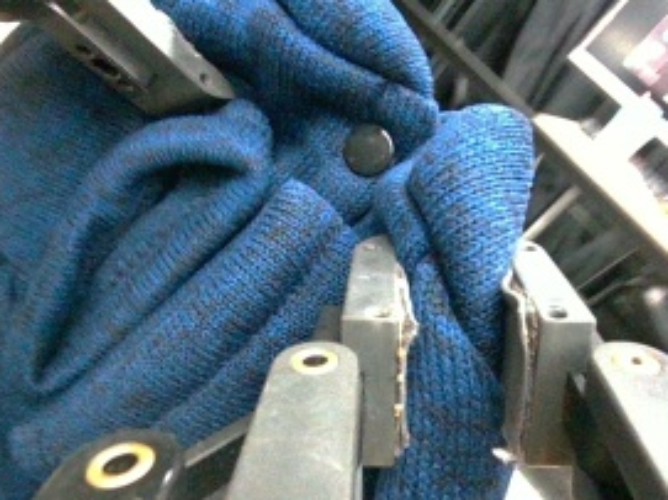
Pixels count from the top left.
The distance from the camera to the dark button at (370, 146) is 119 mm.
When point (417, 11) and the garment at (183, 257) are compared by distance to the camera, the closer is the garment at (183, 257).
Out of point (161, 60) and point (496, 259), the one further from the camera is point (161, 60).
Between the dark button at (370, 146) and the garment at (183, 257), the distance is 48 mm.
